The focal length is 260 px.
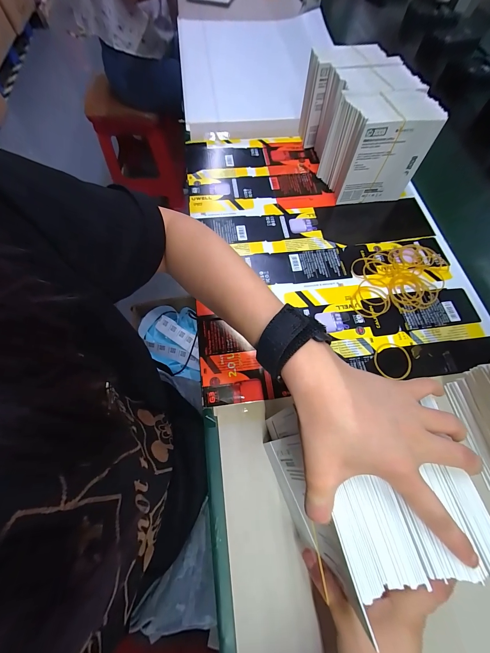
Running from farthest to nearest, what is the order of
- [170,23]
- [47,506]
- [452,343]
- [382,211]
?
[170,23], [382,211], [452,343], [47,506]

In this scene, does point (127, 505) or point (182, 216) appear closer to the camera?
point (127, 505)

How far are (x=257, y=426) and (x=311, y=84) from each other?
54.5 cm

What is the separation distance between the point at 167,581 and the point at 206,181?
1.984 feet

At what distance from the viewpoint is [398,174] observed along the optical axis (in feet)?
1.341

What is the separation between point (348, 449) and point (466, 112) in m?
0.931

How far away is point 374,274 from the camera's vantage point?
1.271 feet

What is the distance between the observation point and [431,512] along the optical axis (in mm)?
157

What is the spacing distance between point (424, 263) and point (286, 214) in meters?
0.226

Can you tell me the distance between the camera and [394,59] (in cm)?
41.1

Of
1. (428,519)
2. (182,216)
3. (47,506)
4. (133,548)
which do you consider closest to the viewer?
(47,506)

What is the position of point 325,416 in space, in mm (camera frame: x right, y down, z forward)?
(51, 57, 166)

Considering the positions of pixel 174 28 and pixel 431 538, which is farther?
pixel 174 28

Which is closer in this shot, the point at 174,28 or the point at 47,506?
the point at 47,506

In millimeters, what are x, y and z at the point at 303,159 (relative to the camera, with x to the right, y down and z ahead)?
(111, -317, 496)

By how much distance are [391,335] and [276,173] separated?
1.159ft

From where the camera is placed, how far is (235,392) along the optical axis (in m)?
0.313

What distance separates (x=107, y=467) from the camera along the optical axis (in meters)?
0.176

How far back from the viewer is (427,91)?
37.1cm

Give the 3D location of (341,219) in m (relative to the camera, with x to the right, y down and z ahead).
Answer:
(0.164, -0.182, 0.444)

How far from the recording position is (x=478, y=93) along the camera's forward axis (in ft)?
2.059

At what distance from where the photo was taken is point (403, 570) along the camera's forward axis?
0.525ft

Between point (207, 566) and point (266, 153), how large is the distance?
2.221 ft
